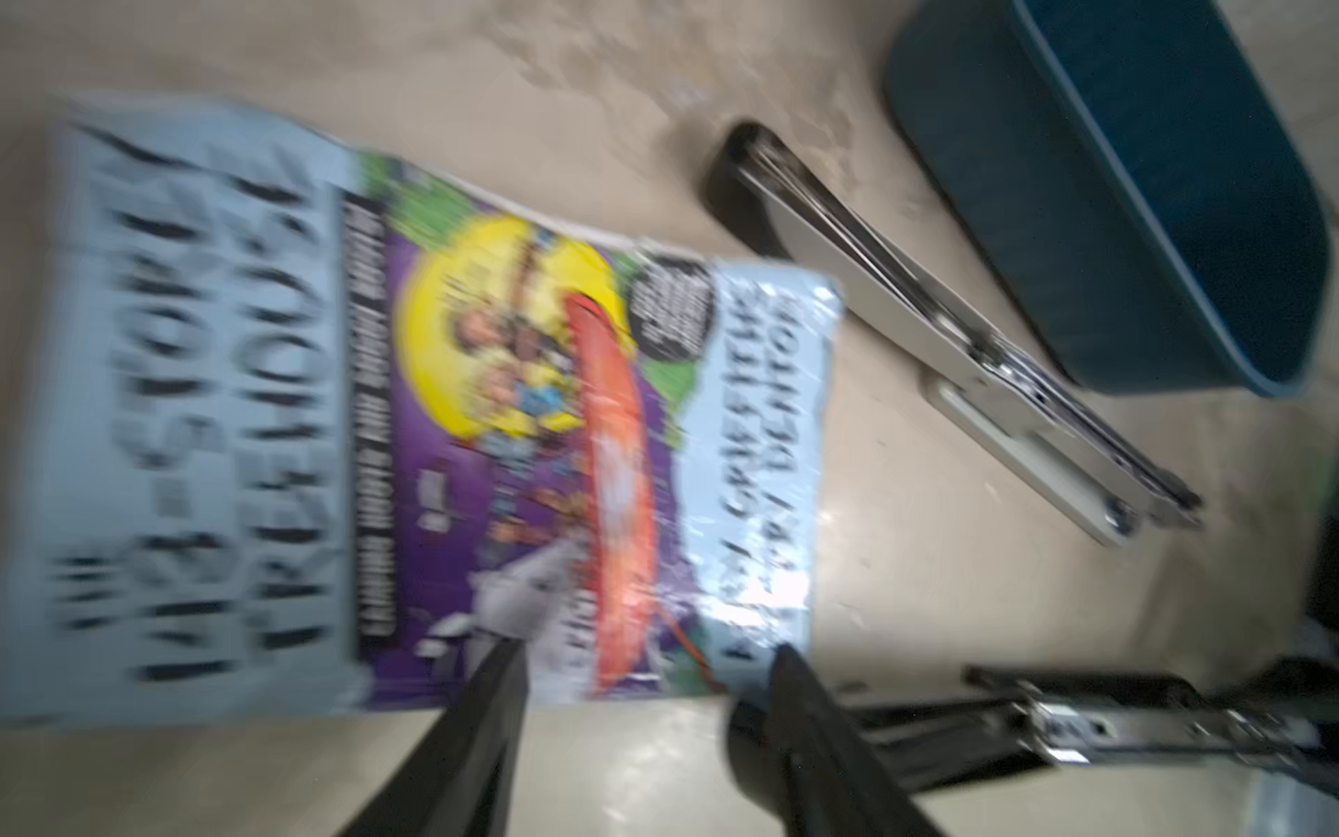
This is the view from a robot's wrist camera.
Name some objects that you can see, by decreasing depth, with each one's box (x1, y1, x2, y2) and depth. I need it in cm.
1. dark blue plastic bin: [885, 0, 1329, 396]; 21.2 cm
2. light blue book: [0, 93, 841, 725]; 11.5 cm

